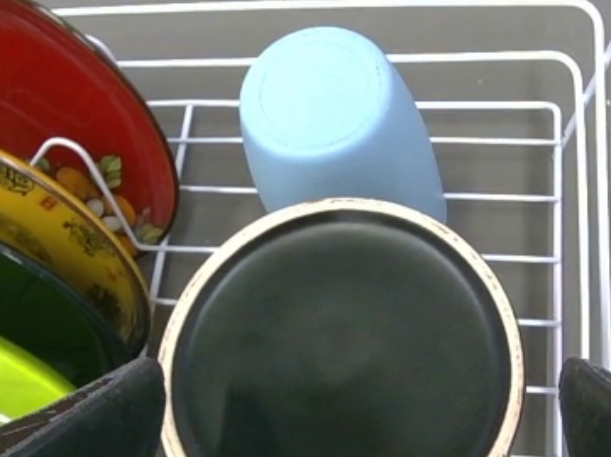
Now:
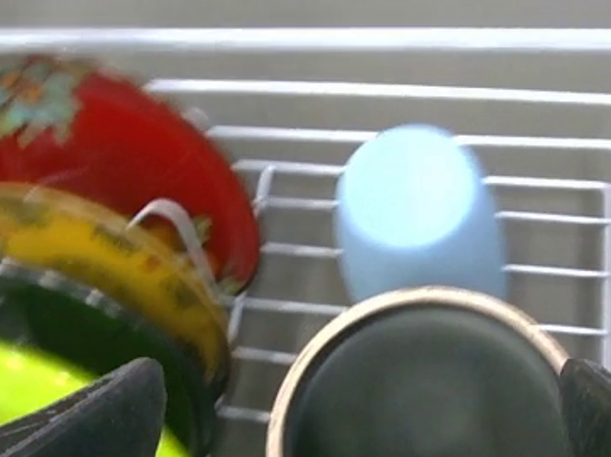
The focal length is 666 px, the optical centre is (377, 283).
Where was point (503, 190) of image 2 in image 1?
[440, 114]
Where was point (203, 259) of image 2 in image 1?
[115, 204]
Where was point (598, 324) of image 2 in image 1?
[549, 252]
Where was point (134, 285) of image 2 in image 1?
[34, 229]
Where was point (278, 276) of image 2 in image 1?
[205, 222]
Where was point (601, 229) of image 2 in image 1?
[548, 151]
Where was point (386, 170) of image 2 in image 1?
[290, 74]
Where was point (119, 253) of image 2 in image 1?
[12, 190]
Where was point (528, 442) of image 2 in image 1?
[447, 360]
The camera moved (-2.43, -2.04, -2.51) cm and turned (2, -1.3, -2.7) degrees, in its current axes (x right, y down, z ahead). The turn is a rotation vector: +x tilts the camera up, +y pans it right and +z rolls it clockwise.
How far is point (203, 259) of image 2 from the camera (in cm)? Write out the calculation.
Match in image 1: (115, 204)
Lens distortion: small
Corrected for the turn = (115, 204) rotated by (-2, 1.3, 2.7) degrees = (137, 216)
Disparity in x = 137 - 203 = -66 px
Pixels from centre = 137 - 377 = -240 px
Depth = (focal length * move right - pixels from centre * move ahead) / disparity = (666 * (-2.43) - (-240) * (-2.51)) / (-66) = (-1618.38 - 602.4) / (-66) = -2220.78 / (-66) = 33.6 cm
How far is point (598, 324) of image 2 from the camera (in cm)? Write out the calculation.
Match in image 1: (549, 252)
Lens distortion: small
Corrected for the turn = (549, 252) rotated by (-2, 1.3, 2.7) degrees = (566, 284)
Disparity in y = 284 - 324 = -40 px
Pixels from centre = 284 - 283 = 1 px
Depth = (focal length * move down - pixels from centre * move ahead) / disparity = (666 * (-2.04) - 1 * (-2.51)) / (-40) = (-1358.64 - (-2.51)) / (-40) = -1356.13 / (-40) = 33.9 cm
